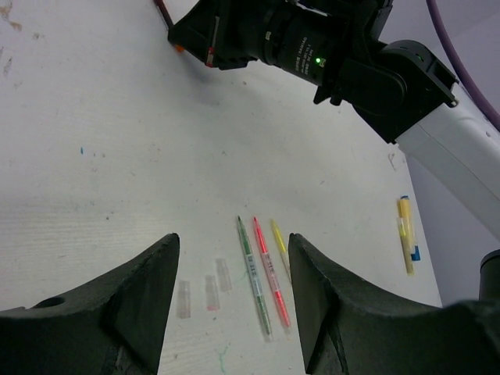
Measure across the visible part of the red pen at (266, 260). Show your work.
Real span ≈ 13.6 cm
Endpoints: (254, 219), (287, 327)
Span in pixels = √((287 - 254)² + (327 - 219)²) = 113 px
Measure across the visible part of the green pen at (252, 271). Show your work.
Real span ≈ 14.6 cm
Endpoints: (239, 215), (270, 340)
Span in pixels = √((270 - 239)² + (340 - 215)²) = 129 px
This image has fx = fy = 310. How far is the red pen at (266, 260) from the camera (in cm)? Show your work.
Distance = focal length · real span / span in pixels = 310 · 13.6 / 113 = 37.3 cm
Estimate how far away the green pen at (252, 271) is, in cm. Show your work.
Distance = focal length · real span / span in pixels = 310 · 14.6 / 129 = 35.1 cm
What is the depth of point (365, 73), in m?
0.242
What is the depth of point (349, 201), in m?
0.537
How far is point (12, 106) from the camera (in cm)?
24.0
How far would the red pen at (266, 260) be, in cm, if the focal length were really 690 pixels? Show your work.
Distance = focal length · real span / span in pixels = 690 · 13.6 / 113 = 83.0 cm
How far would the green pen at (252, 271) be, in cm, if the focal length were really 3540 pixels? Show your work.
Distance = focal length · real span / span in pixels = 3540 · 14.6 / 129 = 400.7 cm
